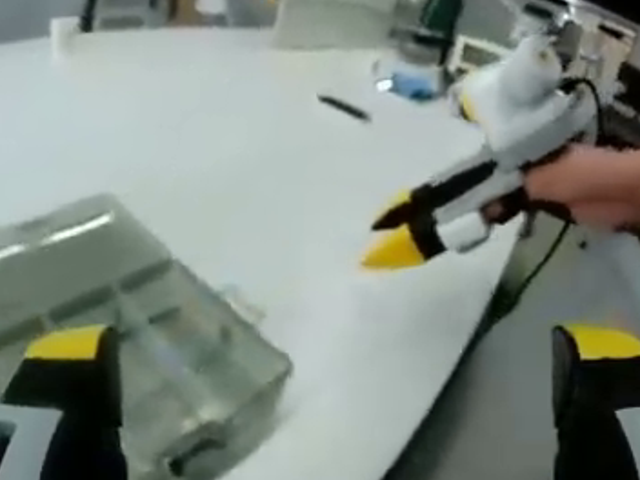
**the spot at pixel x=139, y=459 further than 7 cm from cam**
yes

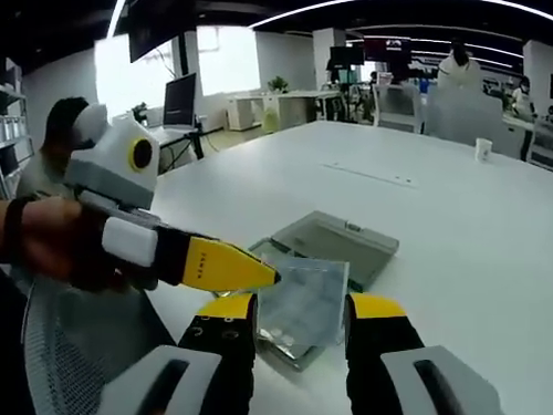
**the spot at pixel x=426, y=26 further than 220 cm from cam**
yes

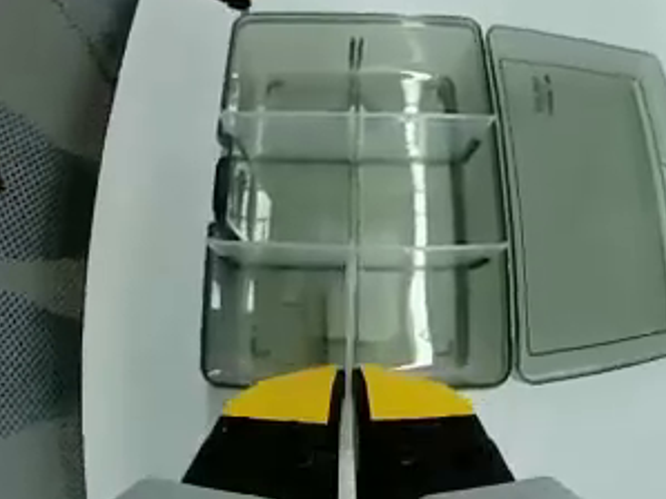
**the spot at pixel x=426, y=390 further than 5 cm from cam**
yes

